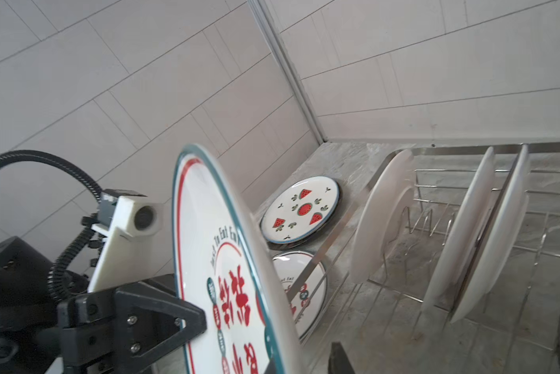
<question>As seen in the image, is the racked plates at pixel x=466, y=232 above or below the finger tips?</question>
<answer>above</answer>
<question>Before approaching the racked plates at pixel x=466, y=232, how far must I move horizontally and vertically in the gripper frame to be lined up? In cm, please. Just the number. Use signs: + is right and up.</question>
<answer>(14.6, -3.4)</answer>
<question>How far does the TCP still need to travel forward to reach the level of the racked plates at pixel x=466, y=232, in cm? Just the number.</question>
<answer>13.5</answer>
